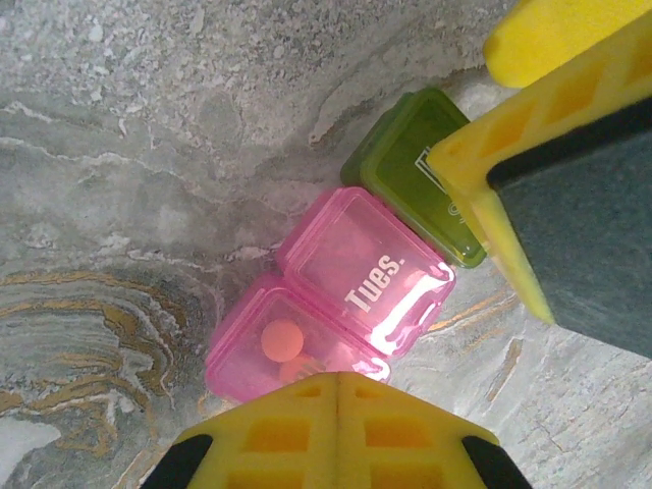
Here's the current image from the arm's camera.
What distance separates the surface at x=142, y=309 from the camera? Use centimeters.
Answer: 10.2 cm
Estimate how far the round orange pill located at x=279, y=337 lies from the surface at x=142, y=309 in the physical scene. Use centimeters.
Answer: 3.8 cm
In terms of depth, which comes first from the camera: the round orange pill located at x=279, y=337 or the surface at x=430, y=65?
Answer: the round orange pill located at x=279, y=337
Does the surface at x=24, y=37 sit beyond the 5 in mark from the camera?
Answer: no
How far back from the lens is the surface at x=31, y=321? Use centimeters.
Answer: 9.5 cm
